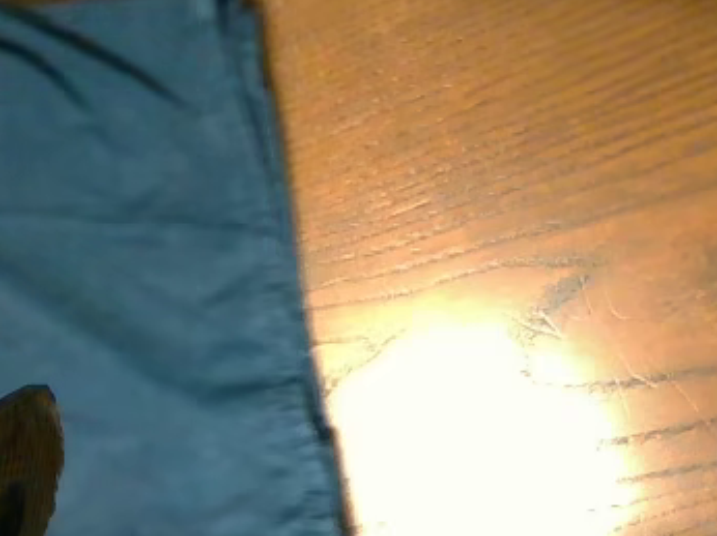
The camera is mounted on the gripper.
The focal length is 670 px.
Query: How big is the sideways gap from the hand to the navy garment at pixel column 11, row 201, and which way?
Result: The left/right displacement of the navy garment at pixel column 11, row 201 relative to the tool tip is 18.3 cm to the left.
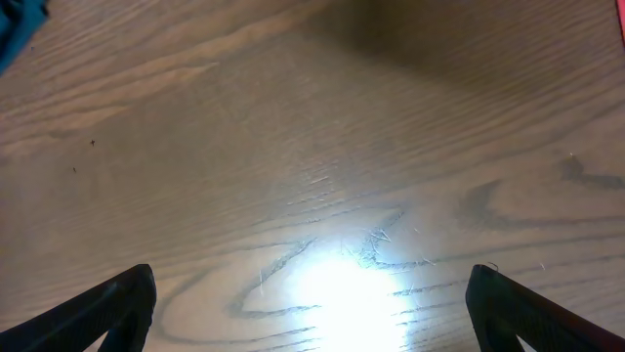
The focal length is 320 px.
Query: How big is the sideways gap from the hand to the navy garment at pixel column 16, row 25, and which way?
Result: The left/right displacement of the navy garment at pixel column 16, row 25 relative to the tool tip is 31.7 cm to the left.
